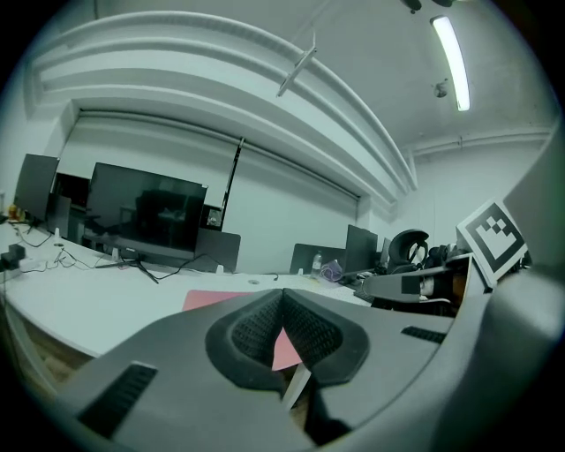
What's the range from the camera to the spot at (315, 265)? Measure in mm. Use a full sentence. The spot at (315, 265) sits 1039 millimetres from the camera.
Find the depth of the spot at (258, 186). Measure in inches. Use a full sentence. The camera sees the spot at (258, 186) at a depth of 46.6 inches.
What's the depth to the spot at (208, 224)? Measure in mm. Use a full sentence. The spot at (208, 224) appears at a camera distance of 994 millimetres.
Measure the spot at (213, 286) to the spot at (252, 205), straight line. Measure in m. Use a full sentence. A straight line from the spot at (213, 286) to the spot at (252, 205) would be 0.742 metres long.
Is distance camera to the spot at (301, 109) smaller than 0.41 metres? No
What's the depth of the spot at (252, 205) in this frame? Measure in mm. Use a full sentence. The spot at (252, 205) sits 1155 millimetres from the camera.
